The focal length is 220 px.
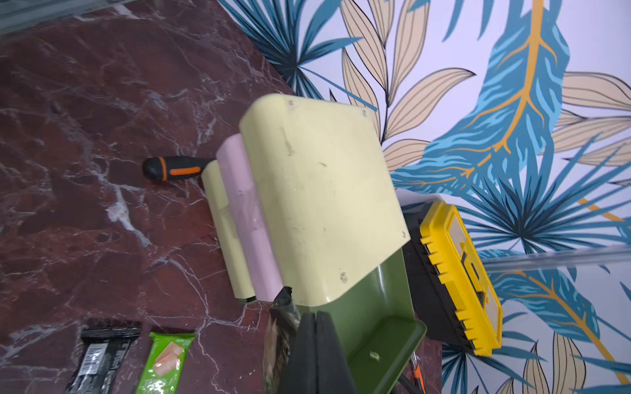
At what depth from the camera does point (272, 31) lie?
0.51m

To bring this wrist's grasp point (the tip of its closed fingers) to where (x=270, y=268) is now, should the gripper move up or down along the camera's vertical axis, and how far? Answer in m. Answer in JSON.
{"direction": "down", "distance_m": 0.027}

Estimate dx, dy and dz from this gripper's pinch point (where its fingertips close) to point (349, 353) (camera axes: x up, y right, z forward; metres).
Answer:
(-0.147, 0.046, 0.200)

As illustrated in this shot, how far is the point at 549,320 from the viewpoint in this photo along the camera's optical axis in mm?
616

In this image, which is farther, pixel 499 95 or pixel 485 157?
pixel 485 157

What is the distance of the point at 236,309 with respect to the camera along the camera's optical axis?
1.159 ft

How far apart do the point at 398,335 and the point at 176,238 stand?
35.0 centimetres

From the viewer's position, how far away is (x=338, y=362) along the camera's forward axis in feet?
0.21

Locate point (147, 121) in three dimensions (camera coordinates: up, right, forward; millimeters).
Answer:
(110, -263, 346)

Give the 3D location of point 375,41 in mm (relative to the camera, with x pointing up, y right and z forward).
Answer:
(303, 127, 460)

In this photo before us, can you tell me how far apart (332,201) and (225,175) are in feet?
0.49

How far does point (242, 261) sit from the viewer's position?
0.31 metres

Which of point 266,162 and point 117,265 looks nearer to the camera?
point 266,162

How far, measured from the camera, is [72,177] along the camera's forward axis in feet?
0.90

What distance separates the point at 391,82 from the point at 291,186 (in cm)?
42.8

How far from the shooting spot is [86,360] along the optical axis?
0.751 ft

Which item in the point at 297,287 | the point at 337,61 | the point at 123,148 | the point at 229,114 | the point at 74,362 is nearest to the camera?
the point at 297,287

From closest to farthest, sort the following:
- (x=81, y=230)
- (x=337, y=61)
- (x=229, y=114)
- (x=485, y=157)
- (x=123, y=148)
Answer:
(x=81, y=230) → (x=123, y=148) → (x=229, y=114) → (x=337, y=61) → (x=485, y=157)

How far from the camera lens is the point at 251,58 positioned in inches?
20.71

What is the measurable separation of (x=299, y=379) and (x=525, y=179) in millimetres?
740

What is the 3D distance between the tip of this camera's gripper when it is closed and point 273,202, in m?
0.14

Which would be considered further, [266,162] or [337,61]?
[337,61]

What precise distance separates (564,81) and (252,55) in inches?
25.13

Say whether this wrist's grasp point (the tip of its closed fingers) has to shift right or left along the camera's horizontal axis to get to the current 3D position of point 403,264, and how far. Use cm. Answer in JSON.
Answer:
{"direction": "right", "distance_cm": 13.8}

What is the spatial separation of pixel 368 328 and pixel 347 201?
204mm

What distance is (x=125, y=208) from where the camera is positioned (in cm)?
29.9

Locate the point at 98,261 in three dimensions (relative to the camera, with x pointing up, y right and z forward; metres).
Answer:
(-0.075, -0.264, 0.268)
